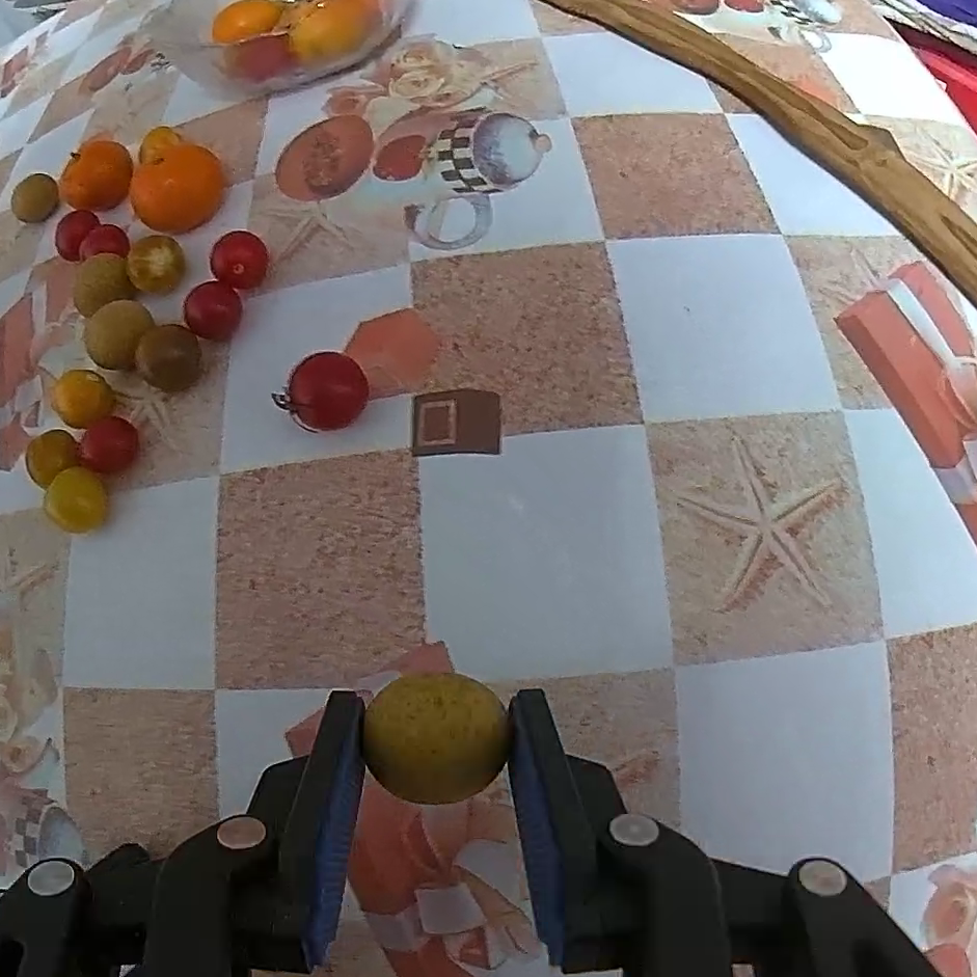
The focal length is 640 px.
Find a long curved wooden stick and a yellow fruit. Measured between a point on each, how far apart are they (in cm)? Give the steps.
Long curved wooden stick: at (861, 154), depth ~ 15.6 cm
Yellow fruit: at (434, 734), depth ~ 10.5 cm
Offset in the image plane ~ 23.1 cm
Depth offset = 15.6 - 10.5 = 5.1 cm
Distance = sqrt(offset in the image plane**2 + depth offset**2) = sqrt(23.1**2 + 5.1**2) = 23.7 cm
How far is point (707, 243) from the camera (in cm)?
17.5
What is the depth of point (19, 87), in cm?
32.6
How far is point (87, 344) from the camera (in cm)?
19.8
